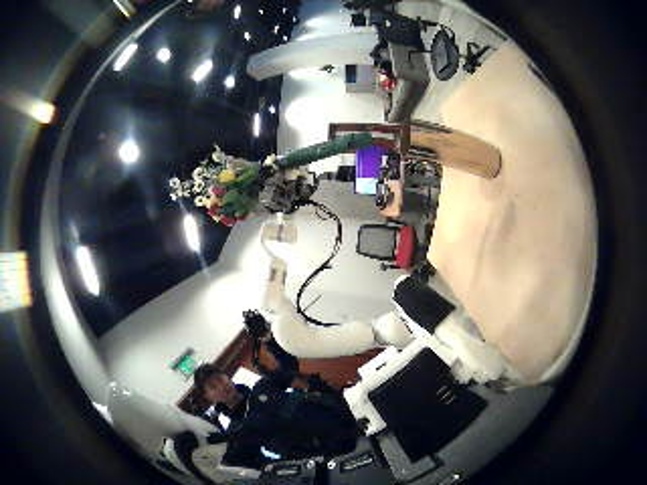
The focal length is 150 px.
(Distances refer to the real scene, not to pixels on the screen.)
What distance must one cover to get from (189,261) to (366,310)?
10.968ft

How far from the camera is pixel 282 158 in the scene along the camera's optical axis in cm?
36.4

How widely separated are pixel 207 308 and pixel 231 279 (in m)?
0.762

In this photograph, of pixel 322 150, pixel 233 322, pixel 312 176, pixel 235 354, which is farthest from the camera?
pixel 233 322

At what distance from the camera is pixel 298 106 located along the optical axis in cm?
360.5

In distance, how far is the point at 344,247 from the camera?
102.38 inches

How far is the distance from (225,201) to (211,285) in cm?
264.4

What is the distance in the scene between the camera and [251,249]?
3186 millimetres

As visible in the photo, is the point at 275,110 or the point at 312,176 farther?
the point at 275,110

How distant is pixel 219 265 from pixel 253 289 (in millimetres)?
1264

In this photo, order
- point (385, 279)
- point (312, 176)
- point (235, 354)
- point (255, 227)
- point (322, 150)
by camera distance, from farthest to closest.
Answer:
point (255, 227) → point (385, 279) → point (235, 354) → point (312, 176) → point (322, 150)

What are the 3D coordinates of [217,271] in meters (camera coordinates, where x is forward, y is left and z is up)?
(2.722, 2.005, -0.662)

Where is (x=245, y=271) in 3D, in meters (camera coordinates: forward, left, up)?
(2.759, 1.374, -0.631)

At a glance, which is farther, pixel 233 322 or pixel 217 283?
pixel 217 283

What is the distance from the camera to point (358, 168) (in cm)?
200.4

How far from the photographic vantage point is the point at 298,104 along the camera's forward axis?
3580 millimetres

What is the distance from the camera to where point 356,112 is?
126.51 inches

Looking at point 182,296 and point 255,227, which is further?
point 255,227

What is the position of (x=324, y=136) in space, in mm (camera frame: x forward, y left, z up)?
(3727, -185, 2783)

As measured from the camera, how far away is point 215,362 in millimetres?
1029

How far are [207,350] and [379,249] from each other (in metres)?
2.383

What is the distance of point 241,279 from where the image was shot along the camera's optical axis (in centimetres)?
253.7

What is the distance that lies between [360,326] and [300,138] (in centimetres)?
478.0
